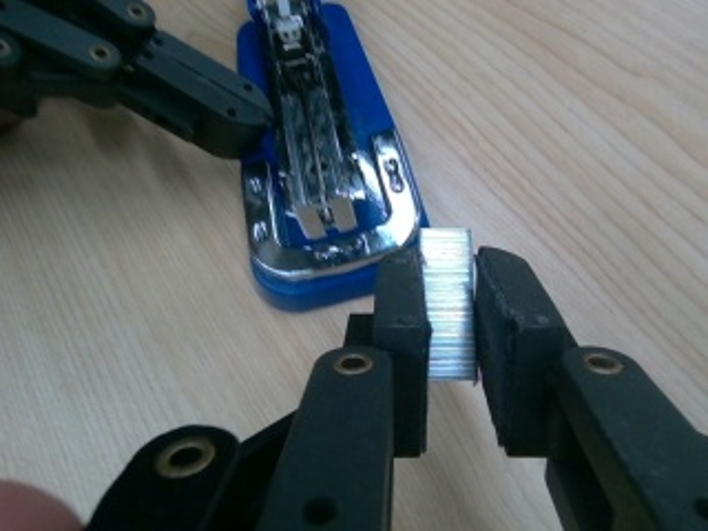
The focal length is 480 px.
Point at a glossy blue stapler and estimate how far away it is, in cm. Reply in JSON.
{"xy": [335, 213], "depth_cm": 13.4}
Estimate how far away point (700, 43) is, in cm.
19.7
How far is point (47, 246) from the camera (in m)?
0.168
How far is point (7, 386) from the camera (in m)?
0.145
